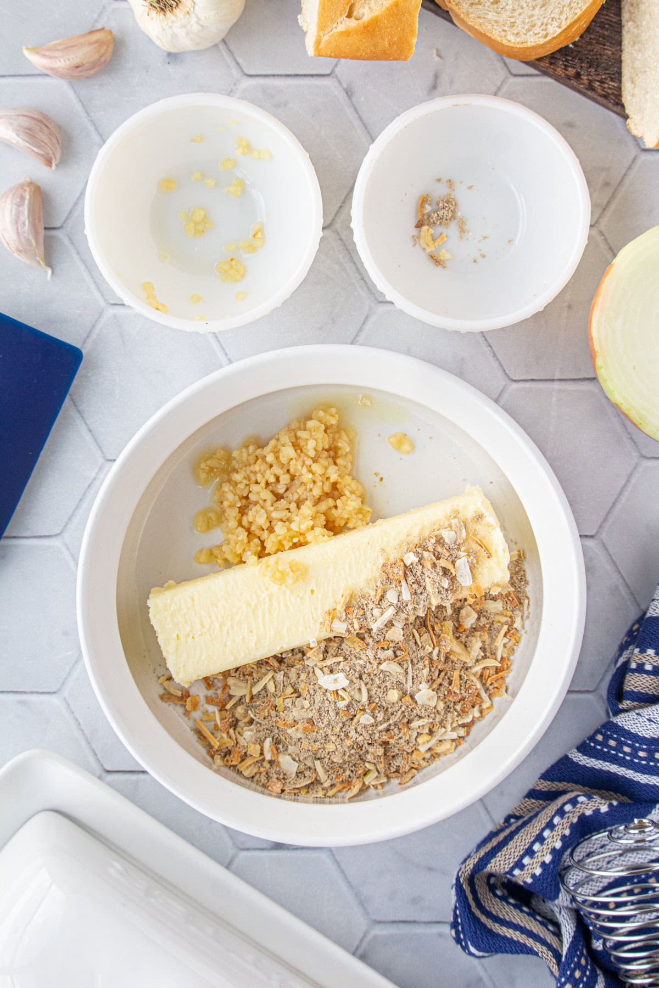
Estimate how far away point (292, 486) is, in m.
0.449
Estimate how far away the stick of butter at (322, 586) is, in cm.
43.7
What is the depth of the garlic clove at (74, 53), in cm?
44.0
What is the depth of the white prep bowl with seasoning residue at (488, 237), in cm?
44.8
